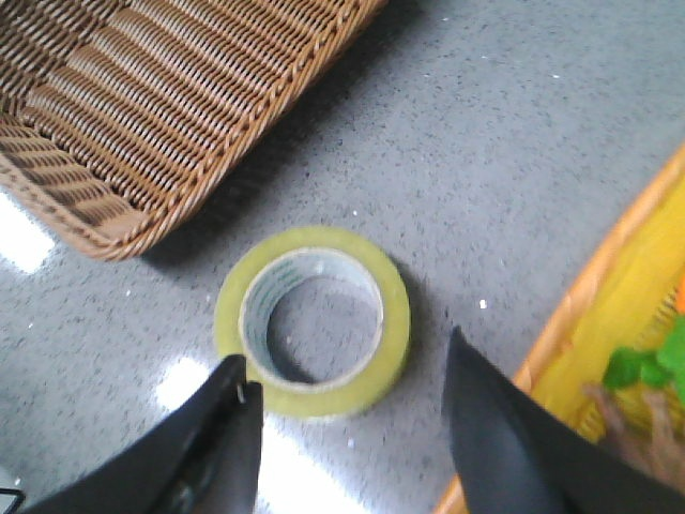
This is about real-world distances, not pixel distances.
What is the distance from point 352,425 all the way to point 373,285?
0.088 m

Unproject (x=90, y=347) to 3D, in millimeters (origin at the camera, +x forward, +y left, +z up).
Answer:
(352, 165, -68)

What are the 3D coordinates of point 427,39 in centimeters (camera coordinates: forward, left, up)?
(39.9, -6.7, 15.5)

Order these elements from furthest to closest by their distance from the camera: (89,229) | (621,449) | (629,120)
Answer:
(629,120) → (89,229) → (621,449)

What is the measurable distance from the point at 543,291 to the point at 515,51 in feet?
0.588

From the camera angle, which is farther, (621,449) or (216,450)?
(621,449)

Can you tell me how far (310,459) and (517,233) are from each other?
0.189 meters

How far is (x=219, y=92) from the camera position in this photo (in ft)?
1.275

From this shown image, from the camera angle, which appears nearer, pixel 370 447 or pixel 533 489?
pixel 533 489

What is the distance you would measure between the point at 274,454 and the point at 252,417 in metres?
0.225

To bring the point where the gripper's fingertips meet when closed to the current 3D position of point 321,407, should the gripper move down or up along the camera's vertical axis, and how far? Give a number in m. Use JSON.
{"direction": "down", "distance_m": 0.052}

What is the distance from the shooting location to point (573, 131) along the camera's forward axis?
1.178ft

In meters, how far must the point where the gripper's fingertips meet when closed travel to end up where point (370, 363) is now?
0.164

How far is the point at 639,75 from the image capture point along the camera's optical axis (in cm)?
36.6

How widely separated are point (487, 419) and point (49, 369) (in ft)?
1.130

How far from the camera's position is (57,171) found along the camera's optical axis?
13.79 inches

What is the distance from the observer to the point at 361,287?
34.2 centimetres

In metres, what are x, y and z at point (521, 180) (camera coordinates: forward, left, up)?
(0.352, -0.121, 0.043)

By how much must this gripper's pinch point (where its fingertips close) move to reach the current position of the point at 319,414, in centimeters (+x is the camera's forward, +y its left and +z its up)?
(15.7, 1.3, -5.6)

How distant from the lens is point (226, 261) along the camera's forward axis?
360 millimetres

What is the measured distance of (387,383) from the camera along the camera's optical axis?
0.275 metres

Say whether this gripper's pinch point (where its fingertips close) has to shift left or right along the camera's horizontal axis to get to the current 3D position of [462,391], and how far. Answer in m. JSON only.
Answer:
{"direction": "right", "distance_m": 0.020}

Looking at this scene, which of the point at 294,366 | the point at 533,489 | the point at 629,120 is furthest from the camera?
the point at 629,120

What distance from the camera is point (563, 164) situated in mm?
352

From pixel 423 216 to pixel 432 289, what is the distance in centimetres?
5.0

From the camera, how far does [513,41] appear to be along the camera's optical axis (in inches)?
15.30

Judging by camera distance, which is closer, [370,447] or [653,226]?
[653,226]
